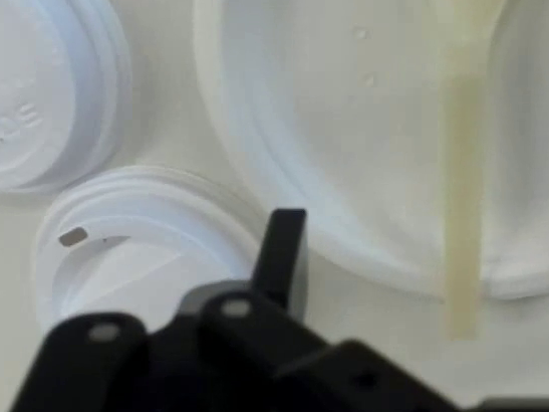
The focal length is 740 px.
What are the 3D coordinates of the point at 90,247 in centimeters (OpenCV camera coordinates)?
(-5.6, 1.3, 23.7)

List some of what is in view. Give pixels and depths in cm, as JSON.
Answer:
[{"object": "plate", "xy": [317, 0], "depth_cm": 20.0}, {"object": "white spoon", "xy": [463, 151], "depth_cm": 20.7}]

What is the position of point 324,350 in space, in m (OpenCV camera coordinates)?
(0.007, 0.019, 0.101)

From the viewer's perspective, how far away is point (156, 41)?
0.717ft

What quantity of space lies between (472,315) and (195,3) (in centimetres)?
12.3

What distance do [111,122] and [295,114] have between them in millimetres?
55

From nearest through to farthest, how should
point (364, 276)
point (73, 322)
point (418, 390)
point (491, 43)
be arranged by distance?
point (418, 390) < point (73, 322) < point (491, 43) < point (364, 276)

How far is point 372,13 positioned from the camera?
198 millimetres

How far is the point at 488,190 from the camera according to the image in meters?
0.213

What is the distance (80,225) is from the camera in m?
0.234

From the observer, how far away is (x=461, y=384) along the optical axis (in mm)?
254

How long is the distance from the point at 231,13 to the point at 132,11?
34 millimetres

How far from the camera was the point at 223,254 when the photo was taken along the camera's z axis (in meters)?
0.230

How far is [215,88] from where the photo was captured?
21.1 cm

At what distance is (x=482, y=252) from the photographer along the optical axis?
0.218 m

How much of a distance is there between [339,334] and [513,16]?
122 millimetres

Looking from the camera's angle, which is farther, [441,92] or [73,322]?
[441,92]

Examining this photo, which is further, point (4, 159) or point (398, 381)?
point (4, 159)
